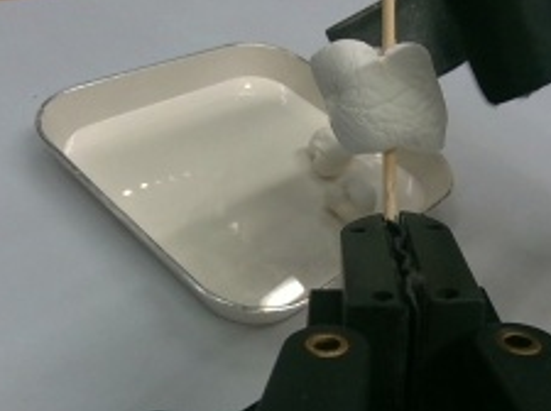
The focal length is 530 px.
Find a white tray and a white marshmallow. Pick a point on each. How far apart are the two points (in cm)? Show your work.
White tray: at (179, 135), depth ≈ 26.0 cm
White marshmallow: at (380, 89), depth ≈ 13.7 cm
Gap across the image ≈ 9.0 cm
Depth gap = 26.0 − 13.7 = 12.3 cm
Total distance = √(gap across the image² + depth gap²) = √(9.0² + 12.3²) = 15.2 cm
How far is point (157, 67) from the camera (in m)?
0.27
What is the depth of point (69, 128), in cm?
23.8
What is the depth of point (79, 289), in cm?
19.2
